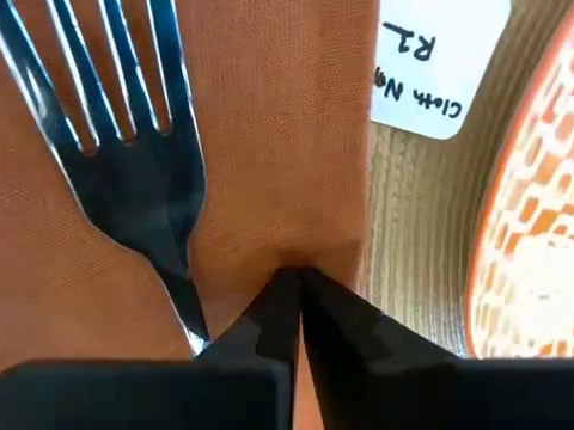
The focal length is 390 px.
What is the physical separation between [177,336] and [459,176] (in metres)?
0.088

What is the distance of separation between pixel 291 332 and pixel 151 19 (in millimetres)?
65

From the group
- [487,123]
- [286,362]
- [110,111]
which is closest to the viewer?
[286,362]

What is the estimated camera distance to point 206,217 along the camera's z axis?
3.64 inches

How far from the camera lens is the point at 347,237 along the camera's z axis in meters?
0.101

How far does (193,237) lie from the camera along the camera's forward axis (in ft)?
0.307

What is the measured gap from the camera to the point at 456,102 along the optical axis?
0.097m

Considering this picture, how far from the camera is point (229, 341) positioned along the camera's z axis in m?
0.063

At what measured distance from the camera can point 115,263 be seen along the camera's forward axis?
9.2 centimetres

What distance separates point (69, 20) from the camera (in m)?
0.071

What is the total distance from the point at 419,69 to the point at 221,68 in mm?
45

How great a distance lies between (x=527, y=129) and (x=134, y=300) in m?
0.115

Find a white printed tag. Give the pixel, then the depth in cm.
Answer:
(435, 60), 9.0 cm

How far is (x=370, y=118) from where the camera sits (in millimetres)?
90

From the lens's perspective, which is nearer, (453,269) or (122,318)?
(122,318)

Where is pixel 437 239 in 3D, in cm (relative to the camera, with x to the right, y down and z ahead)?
(4.3, 0.7, 11.3)

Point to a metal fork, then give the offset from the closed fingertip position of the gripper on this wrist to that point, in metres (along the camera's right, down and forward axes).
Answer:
(127,167), offset (-0.040, -0.031, -0.026)

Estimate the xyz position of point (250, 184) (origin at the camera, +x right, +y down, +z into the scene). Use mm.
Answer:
(-9, -7, 92)

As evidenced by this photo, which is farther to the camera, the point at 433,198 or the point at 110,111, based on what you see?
the point at 433,198
